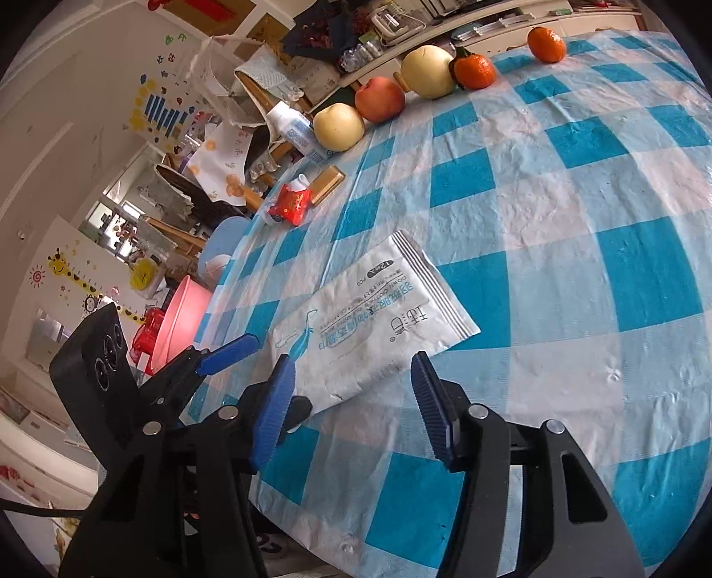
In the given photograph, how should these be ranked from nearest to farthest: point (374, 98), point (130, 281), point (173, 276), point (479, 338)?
point (479, 338), point (374, 98), point (130, 281), point (173, 276)

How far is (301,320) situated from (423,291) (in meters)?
0.097

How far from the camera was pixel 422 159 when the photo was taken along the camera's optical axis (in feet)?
0.783

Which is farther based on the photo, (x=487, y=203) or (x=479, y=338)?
(x=487, y=203)

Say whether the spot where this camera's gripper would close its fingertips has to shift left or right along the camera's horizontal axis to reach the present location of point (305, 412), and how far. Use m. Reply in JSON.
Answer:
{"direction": "left", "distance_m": 0.028}

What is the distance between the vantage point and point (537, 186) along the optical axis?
13.6 centimetres

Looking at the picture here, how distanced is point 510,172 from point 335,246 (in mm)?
170

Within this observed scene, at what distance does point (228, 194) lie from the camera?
4.455ft

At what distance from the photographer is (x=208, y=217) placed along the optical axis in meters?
1.633

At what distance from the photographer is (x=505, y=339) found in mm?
114

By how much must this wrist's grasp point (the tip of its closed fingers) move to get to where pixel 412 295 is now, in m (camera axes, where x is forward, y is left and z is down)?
(0.022, -0.033, -0.034)

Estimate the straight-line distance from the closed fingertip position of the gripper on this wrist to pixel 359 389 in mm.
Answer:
27

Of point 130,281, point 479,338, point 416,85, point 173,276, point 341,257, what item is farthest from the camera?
point 173,276

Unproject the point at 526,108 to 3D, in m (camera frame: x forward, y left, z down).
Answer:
(0.171, -0.162, -0.168)

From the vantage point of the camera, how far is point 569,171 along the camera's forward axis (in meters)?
0.121

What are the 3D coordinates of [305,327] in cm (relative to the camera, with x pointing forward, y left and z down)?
(19.5, 3.4, 2.7)

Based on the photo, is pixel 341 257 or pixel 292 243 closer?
pixel 341 257

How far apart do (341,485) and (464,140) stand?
11.30 inches

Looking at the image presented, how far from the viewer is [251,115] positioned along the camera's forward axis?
1.187 metres

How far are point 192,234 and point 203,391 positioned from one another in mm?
1775

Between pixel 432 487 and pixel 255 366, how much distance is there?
20.2 centimetres

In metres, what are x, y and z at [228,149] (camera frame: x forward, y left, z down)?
(1.261, 0.692, -0.788)

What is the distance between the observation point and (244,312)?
1.079ft

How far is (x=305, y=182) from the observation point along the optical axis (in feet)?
1.285

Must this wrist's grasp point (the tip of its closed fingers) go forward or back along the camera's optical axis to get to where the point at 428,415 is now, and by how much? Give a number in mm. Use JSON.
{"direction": "back", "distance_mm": 42}

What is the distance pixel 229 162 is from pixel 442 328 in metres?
1.546

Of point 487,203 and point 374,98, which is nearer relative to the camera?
point 487,203
